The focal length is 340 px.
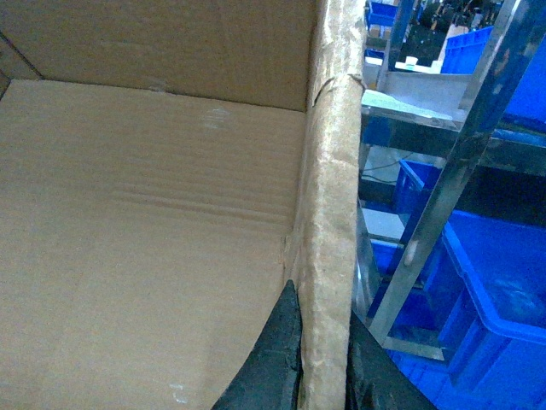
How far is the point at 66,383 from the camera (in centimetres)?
22.4

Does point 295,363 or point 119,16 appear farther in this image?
point 119,16

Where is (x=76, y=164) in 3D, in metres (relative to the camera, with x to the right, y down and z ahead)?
(-0.166, -0.040, 0.287)

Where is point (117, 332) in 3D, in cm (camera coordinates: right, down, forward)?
(-10.9, 8.2, 23.6)

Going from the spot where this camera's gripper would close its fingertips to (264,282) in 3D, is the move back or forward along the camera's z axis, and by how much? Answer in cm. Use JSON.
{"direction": "forward", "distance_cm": 15.0}

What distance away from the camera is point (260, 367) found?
2.58 inches

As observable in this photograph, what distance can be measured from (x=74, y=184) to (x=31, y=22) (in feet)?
0.394

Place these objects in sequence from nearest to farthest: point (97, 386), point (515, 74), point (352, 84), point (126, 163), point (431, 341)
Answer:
point (352, 84)
point (97, 386)
point (126, 163)
point (515, 74)
point (431, 341)

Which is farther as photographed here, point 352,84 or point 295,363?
point 352,84

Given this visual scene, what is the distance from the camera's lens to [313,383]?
0.069 meters

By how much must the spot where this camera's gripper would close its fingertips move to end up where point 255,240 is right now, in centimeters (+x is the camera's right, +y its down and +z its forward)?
(-2.5, -0.2, 16.2)

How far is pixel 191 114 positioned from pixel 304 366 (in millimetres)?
269

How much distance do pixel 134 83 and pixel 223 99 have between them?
0.262 ft

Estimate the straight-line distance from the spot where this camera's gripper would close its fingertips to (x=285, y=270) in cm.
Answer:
14.3

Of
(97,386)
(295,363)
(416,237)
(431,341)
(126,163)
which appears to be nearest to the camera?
(295,363)

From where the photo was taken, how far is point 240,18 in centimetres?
21.3

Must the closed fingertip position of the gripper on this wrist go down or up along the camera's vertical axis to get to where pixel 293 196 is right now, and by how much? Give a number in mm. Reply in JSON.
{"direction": "up", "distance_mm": 36}

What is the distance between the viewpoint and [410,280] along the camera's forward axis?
0.593 metres

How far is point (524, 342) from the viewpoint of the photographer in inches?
19.94

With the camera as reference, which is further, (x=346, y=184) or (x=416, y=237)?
(x=416, y=237)

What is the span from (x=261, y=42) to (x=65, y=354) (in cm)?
24.6

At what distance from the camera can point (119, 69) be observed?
0.941ft

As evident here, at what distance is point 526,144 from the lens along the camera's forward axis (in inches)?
17.80

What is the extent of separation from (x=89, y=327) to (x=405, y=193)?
1113mm

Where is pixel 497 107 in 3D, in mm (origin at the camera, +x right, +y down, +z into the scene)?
(279, -133, 428)

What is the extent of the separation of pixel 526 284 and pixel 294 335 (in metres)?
0.786

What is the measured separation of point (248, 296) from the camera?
9.72 inches
